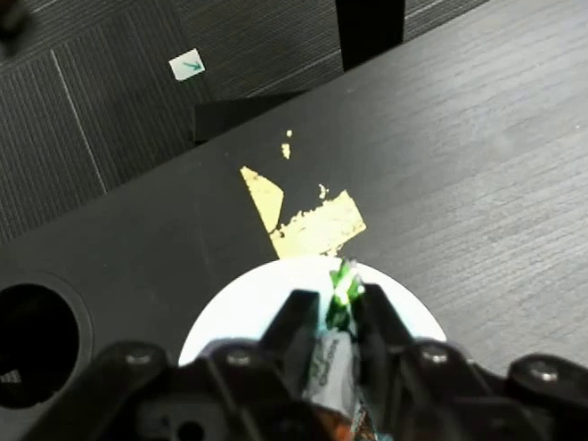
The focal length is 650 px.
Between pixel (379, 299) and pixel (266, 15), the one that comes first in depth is pixel (379, 299).
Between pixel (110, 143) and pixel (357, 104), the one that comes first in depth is pixel (357, 104).
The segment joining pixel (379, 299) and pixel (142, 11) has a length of 4.2 feet.
